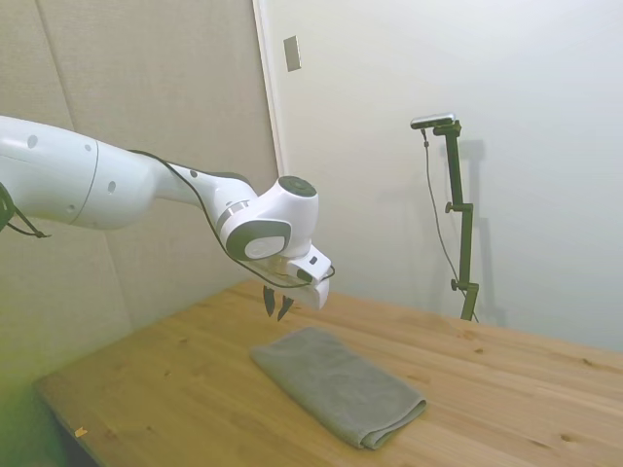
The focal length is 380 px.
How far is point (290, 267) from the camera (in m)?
0.705
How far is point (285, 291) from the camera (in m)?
0.777
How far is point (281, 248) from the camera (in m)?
0.647
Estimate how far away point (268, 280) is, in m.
0.785
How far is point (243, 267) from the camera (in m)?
0.798
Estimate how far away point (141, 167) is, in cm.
48.7
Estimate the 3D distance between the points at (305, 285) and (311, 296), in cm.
2.5
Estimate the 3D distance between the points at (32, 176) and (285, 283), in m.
0.468
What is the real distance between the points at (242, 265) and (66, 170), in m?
0.424
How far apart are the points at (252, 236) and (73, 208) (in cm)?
24.7
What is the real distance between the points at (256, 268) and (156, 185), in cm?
31.3
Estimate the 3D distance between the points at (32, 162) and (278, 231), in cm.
33.4
